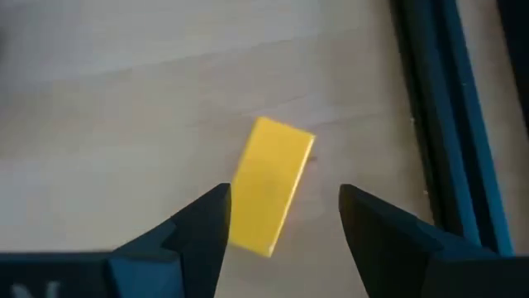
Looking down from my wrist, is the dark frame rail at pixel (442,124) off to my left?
Nope
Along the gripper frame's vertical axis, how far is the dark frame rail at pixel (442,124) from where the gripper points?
It's 2.1 cm up in the gripper's frame.
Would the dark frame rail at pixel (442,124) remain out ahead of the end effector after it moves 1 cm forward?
Yep
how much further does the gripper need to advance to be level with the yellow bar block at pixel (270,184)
I'd say 1.6 cm.
